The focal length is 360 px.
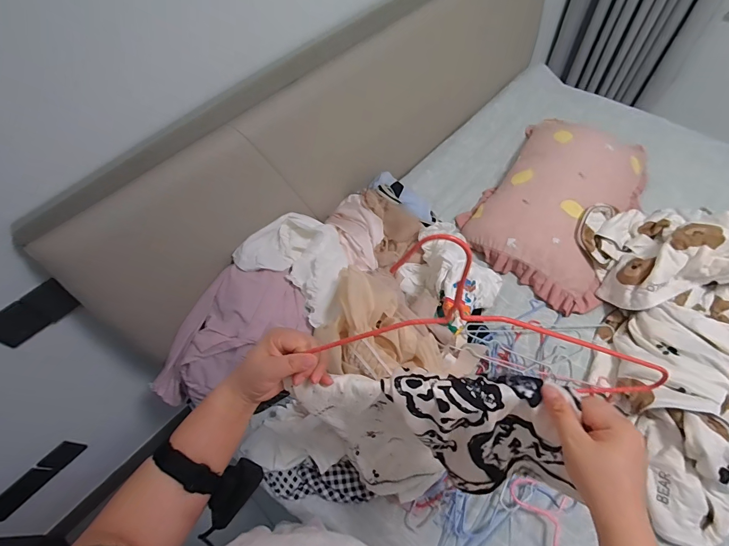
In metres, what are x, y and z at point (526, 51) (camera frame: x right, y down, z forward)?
(0.724, -0.990, 1.604)

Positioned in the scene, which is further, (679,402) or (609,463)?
(679,402)

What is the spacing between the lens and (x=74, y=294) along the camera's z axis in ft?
2.78

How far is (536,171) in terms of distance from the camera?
113.1cm

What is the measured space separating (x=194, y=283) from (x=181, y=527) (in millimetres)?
818

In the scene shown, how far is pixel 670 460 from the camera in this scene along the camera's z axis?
0.72m

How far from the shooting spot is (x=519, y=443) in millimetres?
435

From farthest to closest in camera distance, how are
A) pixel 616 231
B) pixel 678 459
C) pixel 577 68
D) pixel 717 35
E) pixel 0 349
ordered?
pixel 577 68
pixel 717 35
pixel 616 231
pixel 0 349
pixel 678 459

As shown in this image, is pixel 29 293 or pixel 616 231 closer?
pixel 29 293

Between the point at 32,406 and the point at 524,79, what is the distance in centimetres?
213.0

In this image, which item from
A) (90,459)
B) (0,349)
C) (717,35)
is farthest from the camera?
(717,35)

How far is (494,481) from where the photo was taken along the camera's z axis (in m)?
0.48

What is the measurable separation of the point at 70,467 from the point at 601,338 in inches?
63.72

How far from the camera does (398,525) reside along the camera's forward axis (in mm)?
768

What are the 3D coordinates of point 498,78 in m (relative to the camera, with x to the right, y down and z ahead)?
(0.589, -0.858, 1.583)

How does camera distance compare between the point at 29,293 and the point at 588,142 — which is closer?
the point at 29,293

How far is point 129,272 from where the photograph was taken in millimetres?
913

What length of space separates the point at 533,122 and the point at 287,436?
1.40 m

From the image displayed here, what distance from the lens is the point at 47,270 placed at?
0.75 m

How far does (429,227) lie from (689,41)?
1865mm

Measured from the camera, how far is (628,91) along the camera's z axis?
1.97 meters

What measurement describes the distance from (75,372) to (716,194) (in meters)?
1.99

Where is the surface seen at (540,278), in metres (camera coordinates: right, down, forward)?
(0.501, 0.016, 1.022)
